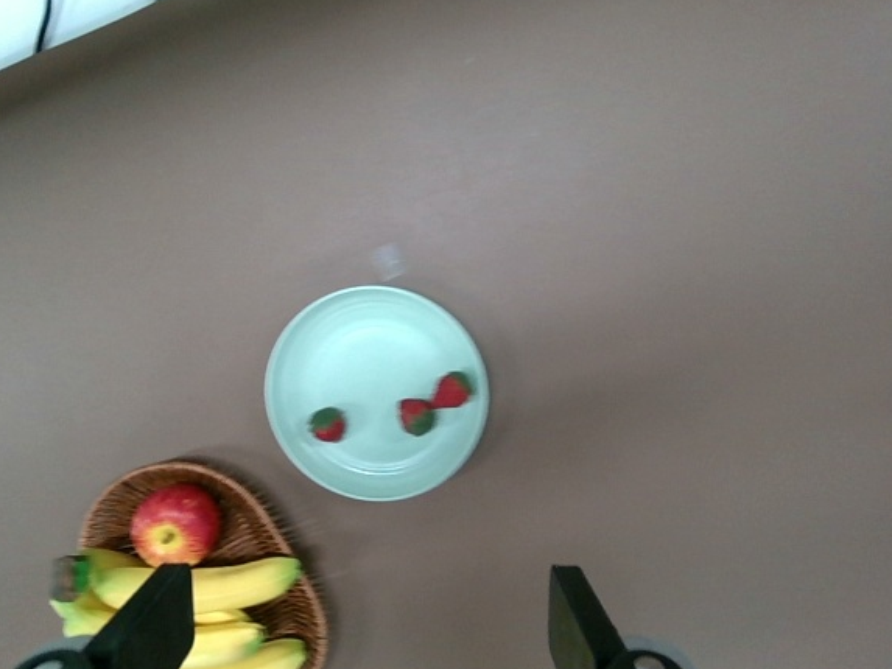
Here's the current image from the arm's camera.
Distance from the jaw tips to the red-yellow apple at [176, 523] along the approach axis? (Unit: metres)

0.360 metres.

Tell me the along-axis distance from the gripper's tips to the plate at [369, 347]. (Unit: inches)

15.6 inches.

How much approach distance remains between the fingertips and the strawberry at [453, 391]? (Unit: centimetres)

36.9 centimetres.

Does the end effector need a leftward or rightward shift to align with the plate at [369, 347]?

Left.

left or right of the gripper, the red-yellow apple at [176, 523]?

Left.

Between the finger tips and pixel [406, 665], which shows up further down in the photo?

Pixel [406, 665].

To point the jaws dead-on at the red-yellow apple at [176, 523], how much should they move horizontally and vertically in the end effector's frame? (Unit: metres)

0.199 metres left, then 0.124 metres down.

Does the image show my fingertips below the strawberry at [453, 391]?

Yes.

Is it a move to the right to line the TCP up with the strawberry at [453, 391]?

Yes.

